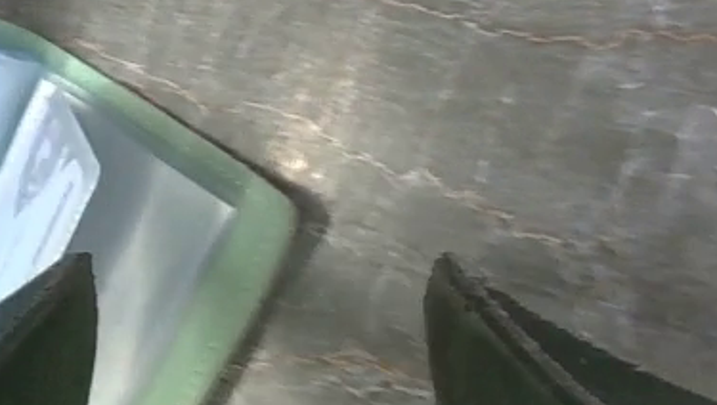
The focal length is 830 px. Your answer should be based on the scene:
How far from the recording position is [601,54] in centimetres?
15.4

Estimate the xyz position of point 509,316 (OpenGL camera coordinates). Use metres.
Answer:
(0.020, -0.015, -0.115)

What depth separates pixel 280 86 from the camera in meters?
0.172

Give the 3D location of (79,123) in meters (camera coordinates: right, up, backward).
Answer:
(-0.065, 0.018, -0.185)

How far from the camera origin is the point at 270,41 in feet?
0.564

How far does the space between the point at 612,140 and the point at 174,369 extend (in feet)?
0.336

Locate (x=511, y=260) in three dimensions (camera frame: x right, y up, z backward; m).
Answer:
(0.028, -0.011, -0.160)

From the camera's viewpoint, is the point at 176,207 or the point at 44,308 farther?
the point at 176,207

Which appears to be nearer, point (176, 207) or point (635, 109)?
point (635, 109)

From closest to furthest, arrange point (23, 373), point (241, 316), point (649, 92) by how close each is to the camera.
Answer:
point (23, 373), point (649, 92), point (241, 316)

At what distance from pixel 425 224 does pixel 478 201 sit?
1.1cm

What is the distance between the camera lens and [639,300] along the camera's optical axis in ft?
0.506

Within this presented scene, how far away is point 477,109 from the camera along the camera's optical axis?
161 mm

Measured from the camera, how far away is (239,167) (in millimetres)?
175

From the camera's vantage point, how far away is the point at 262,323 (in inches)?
6.88

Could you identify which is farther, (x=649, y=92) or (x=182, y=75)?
(x=182, y=75)

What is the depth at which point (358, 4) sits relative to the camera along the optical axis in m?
0.167

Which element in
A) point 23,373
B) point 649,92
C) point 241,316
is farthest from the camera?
point 241,316

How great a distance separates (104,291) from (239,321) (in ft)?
0.114

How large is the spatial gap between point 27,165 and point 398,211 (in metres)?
0.084

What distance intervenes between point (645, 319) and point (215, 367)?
0.285 feet

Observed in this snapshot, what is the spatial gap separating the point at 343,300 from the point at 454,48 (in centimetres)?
5.5

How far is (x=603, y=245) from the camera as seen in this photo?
6.12 inches
